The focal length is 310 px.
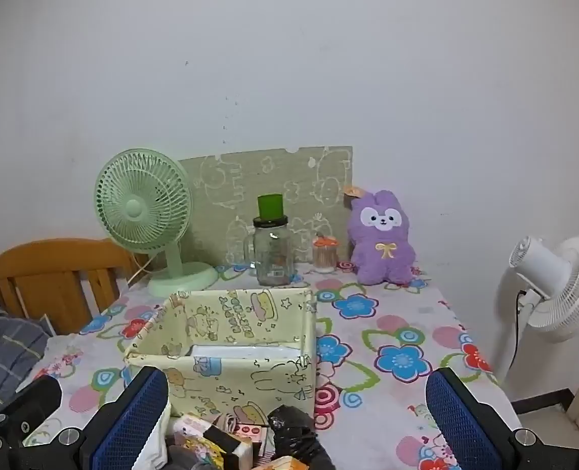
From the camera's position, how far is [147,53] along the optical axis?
667mm

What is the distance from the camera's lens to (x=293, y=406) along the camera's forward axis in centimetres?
26.2

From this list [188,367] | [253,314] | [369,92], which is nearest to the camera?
[188,367]

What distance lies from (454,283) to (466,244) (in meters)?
0.114

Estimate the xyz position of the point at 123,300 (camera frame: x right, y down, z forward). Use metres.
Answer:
(-0.383, 0.138, 0.632)

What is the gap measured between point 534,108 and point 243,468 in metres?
1.002

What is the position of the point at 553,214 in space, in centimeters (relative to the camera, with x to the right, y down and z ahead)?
(77.5, -9.8, 67.7)

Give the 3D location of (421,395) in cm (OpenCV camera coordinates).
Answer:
(15.8, 18.7, 31.0)

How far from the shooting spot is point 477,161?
678mm

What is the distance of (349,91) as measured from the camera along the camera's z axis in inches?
26.36

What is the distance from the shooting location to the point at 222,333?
418mm

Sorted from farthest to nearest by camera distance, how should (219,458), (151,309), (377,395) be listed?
1. (151,309)
2. (377,395)
3. (219,458)

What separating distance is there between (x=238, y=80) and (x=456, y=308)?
832 mm

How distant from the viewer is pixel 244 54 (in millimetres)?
661

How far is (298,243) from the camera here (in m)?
0.775

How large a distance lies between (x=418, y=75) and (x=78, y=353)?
92.8 centimetres

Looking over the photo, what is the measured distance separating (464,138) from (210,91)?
63.0 centimetres

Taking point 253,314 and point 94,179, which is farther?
point 94,179

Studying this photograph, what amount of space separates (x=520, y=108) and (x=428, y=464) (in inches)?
33.75

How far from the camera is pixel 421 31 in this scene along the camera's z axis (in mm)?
605

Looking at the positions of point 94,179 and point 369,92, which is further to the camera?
point 94,179

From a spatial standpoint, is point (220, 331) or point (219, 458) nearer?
point (219, 458)

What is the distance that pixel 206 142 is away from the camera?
0.728m
